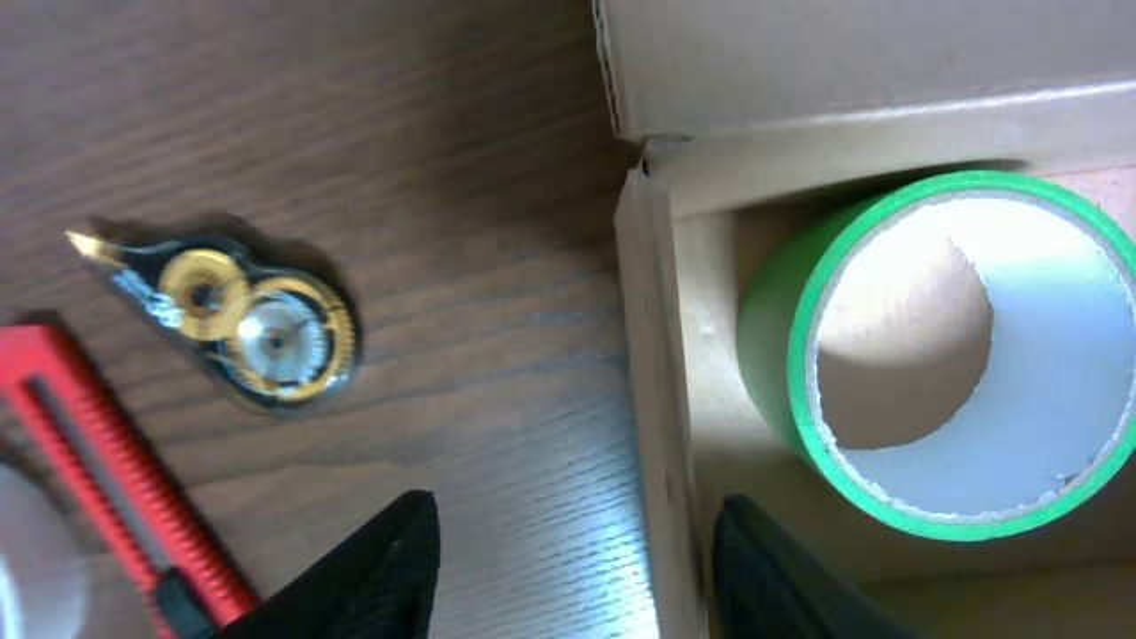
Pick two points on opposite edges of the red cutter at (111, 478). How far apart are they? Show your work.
Real span ≈ 2.9 cm
Opposite edges: (80, 502), (150, 451)
Span in the image = sqrt((150 - 80)^2 + (502 - 451)^2) = 87 px
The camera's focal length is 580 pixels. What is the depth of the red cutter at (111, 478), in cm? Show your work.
Depth = focal length * real span / span in the image = 580 * 2.9 / 87 = 19.3 cm
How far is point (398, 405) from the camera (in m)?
0.199
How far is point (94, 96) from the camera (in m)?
0.198
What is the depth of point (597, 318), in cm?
20.0
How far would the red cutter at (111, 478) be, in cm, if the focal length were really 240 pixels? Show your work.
Depth = focal length * real span / span in the image = 240 * 2.9 / 87 = 8.0 cm
